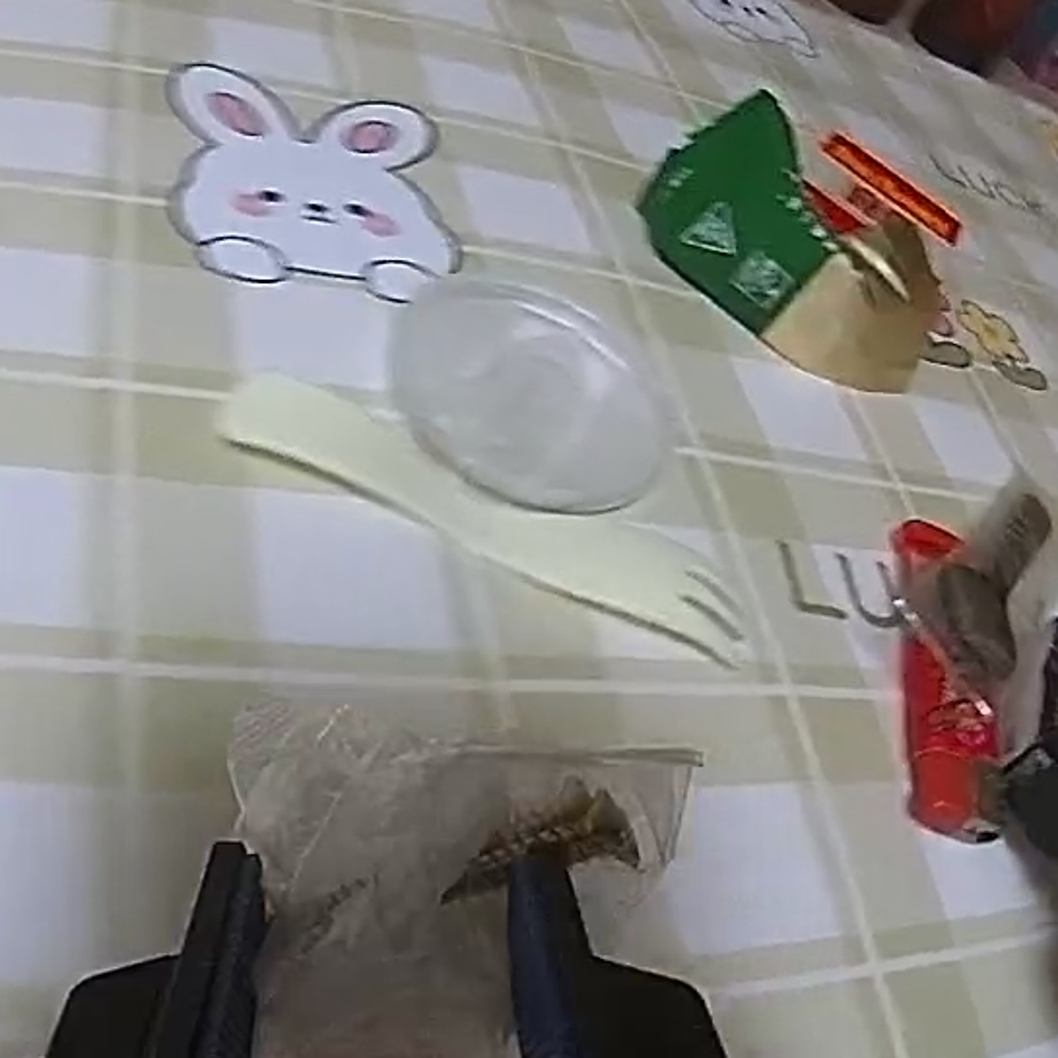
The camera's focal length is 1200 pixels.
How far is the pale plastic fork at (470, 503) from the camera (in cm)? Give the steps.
Real span ~ 11.4 cm
Opposite edges: (230, 398), (742, 623)
Apparent span = sqrt((742 - 230)**2 + (623 - 398)**2) = 559 px
Distance = focal length * real span / apparent span = 1200 * 11.4 / 559 = 24.5 cm
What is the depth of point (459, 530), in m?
0.23
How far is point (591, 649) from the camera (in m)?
0.23
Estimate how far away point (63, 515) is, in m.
0.20
